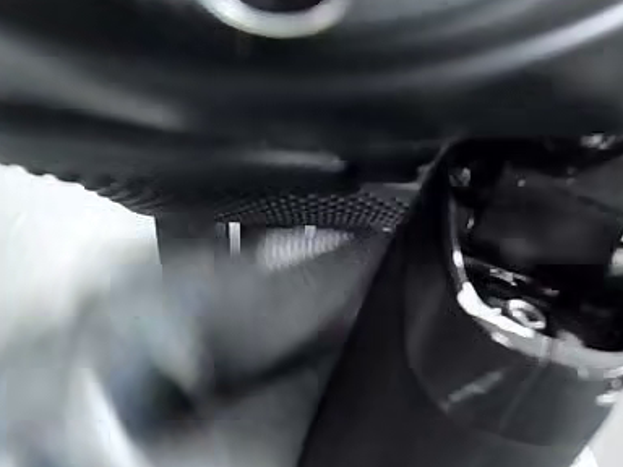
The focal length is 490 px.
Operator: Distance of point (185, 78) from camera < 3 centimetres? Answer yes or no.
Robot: no
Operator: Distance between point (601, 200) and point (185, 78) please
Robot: 5.4 centimetres
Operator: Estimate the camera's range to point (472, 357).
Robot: 6.3 centimetres
